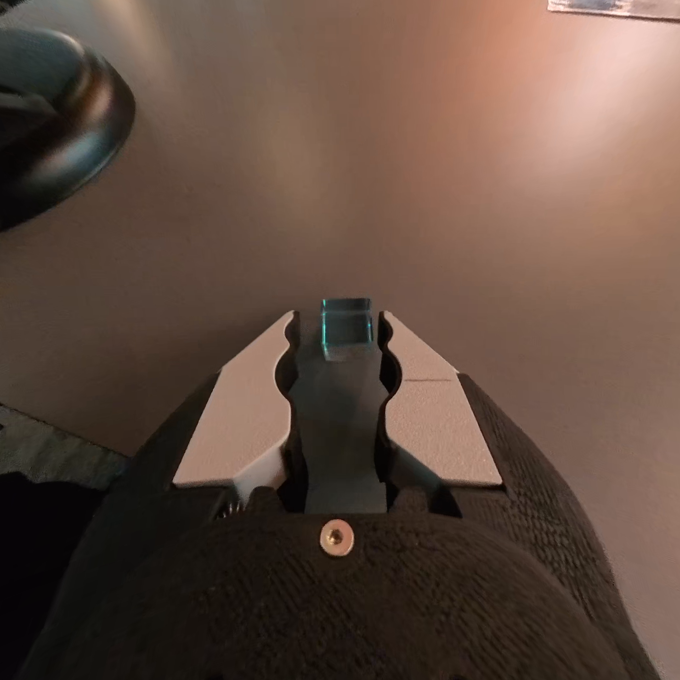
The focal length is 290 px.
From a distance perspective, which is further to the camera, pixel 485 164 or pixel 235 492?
pixel 485 164

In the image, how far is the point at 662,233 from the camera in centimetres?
17.6

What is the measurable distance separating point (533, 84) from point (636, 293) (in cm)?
21.0

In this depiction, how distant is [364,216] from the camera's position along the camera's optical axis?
0.192 m

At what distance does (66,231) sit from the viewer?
197 mm

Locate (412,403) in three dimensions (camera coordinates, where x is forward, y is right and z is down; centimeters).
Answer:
(8.2, 2.1, 1.8)

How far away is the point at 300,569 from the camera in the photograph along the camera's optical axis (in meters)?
0.046

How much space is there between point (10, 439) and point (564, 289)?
1.527 meters

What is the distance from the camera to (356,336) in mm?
132

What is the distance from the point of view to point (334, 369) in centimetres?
14.9

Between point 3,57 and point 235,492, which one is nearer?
point 235,492

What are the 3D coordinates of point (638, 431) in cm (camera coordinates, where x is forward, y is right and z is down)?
(13.1, 13.7, 4.2)

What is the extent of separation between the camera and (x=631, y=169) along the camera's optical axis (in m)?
0.199

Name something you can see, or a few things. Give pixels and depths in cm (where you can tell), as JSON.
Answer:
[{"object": "clear teal-edged cube", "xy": [346, 331]}, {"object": "table", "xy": [368, 147], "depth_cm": 22.0}]

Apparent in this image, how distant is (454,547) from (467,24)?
442 millimetres

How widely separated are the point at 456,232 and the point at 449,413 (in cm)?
14.4

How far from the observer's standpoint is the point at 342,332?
133 mm
